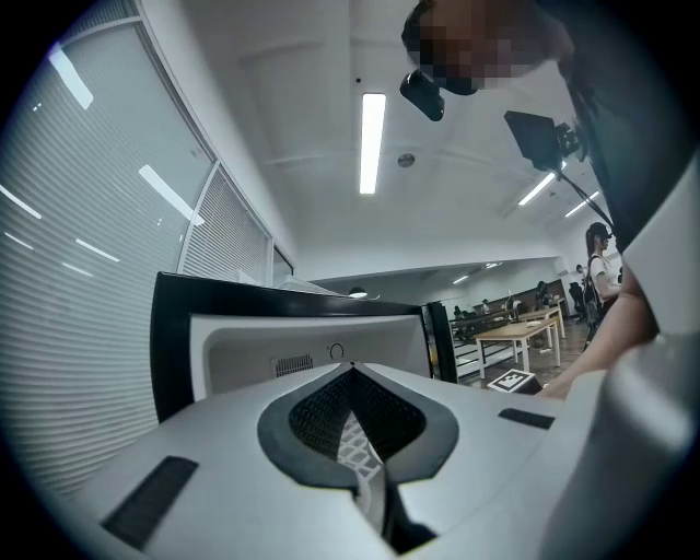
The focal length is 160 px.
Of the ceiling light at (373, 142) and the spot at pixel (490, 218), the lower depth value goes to the ceiling light at (373, 142).
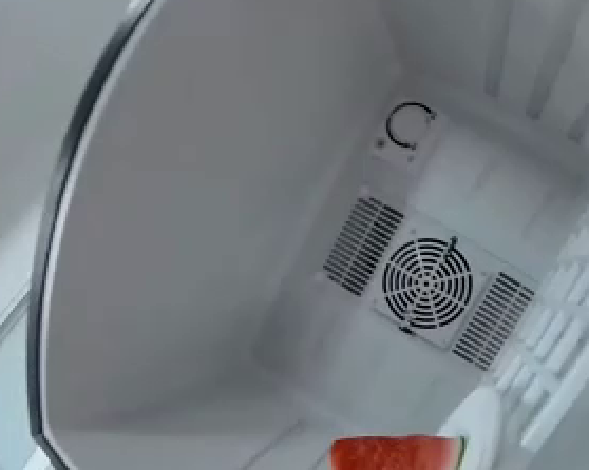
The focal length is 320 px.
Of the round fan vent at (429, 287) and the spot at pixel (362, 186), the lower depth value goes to the round fan vent at (429, 287).
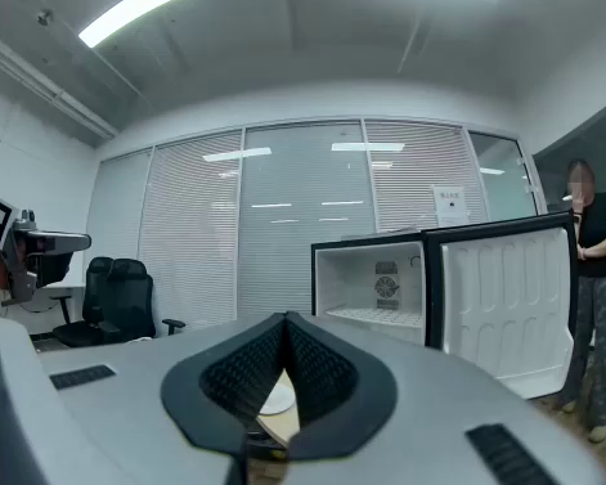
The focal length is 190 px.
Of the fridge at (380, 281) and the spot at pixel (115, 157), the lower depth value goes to the fridge at (380, 281).
